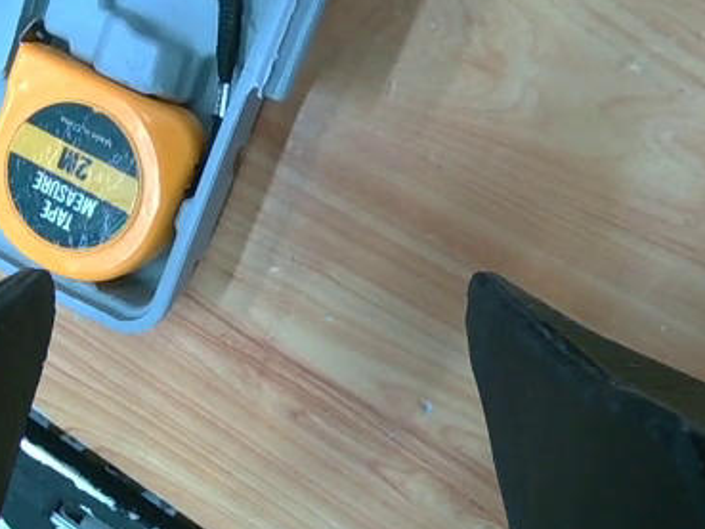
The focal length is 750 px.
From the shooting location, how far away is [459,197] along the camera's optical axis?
20.5 centimetres

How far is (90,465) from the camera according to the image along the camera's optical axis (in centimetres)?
25.4

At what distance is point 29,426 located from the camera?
0.257 m

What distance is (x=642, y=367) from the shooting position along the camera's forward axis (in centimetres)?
10.1

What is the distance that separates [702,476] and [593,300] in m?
0.137

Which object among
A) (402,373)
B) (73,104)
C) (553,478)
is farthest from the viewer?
(402,373)

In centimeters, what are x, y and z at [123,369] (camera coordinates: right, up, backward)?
(-7.4, -3.4, -23.9)

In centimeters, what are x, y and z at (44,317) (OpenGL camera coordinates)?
(-6.1, -1.1, -14.4)

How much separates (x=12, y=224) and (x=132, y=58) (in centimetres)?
5.9

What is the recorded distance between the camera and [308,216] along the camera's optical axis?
0.704 feet

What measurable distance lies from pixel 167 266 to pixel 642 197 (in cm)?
12.7

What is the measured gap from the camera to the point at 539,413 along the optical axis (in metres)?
0.113

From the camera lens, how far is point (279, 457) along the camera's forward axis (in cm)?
23.5

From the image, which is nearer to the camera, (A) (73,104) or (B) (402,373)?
(A) (73,104)

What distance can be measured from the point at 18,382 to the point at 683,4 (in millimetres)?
172

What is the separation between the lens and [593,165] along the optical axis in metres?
0.196

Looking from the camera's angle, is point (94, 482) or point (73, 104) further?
point (94, 482)

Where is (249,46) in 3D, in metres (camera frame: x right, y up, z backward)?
(-0.028, 0.059, -0.194)

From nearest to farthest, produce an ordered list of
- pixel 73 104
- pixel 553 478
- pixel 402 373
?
1. pixel 553 478
2. pixel 73 104
3. pixel 402 373

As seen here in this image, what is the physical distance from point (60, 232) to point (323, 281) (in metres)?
0.076

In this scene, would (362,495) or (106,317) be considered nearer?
(106,317)

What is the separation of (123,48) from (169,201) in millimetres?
43

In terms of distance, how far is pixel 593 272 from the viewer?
0.665 feet
